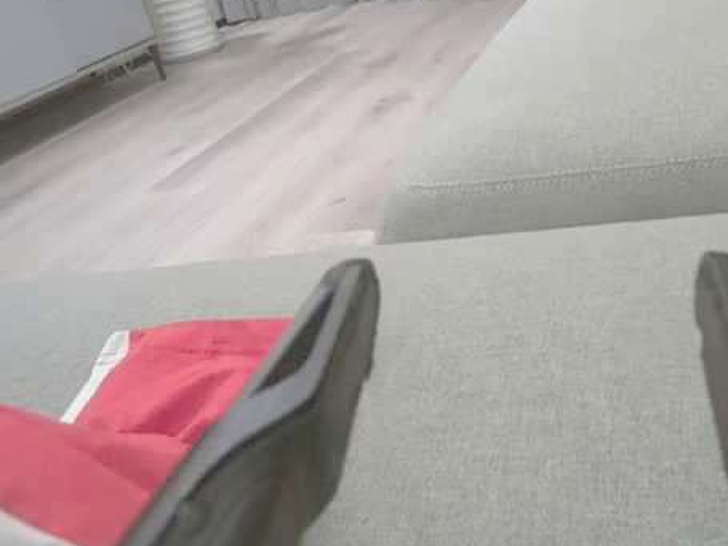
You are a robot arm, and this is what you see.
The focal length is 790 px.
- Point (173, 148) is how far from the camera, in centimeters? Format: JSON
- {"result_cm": 236.5}
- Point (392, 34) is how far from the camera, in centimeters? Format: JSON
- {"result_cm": 314.9}
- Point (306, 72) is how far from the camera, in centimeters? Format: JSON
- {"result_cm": 284.2}
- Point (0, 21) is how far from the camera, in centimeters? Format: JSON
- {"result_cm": 265.0}
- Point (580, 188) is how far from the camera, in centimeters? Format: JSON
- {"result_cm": 63.2}
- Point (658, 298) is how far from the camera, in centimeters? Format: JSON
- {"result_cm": 35.4}
